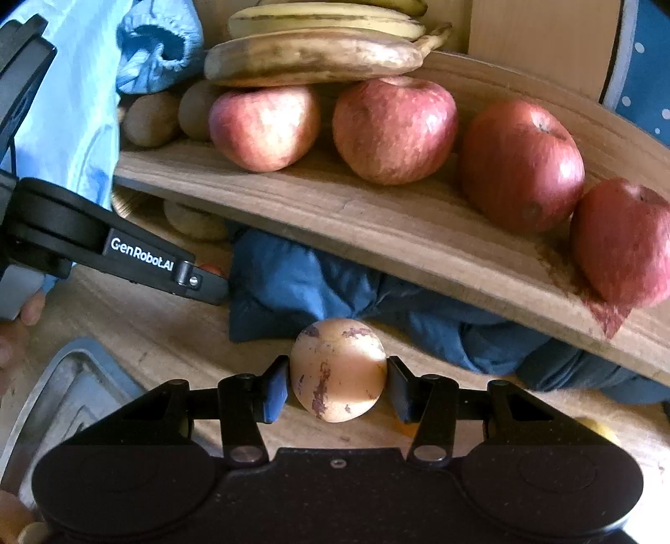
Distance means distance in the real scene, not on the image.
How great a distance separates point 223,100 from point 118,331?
7.01 inches

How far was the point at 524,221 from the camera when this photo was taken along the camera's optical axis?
0.125m

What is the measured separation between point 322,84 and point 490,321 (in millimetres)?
156

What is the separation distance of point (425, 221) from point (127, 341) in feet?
0.696

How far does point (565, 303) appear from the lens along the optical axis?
0.383 feet

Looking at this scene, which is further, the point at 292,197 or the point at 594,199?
the point at 292,197

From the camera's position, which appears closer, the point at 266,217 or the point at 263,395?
the point at 263,395

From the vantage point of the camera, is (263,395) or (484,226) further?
(484,226)

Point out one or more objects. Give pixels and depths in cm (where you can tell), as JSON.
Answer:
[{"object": "metal tray", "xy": [70, 389]}, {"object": "blue cloth", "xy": [292, 280], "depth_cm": 17.3}]

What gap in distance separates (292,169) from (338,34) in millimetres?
90

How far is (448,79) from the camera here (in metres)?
0.144

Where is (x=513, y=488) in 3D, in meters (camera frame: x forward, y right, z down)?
(0.042, 0.032, 0.036)

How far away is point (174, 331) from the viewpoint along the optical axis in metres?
0.193

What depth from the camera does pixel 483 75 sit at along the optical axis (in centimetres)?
13.3

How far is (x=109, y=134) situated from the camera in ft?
0.598

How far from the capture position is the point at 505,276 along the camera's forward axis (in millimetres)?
127

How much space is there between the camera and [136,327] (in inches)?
7.70

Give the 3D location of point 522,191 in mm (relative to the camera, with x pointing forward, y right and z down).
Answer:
(114, 80, -42)
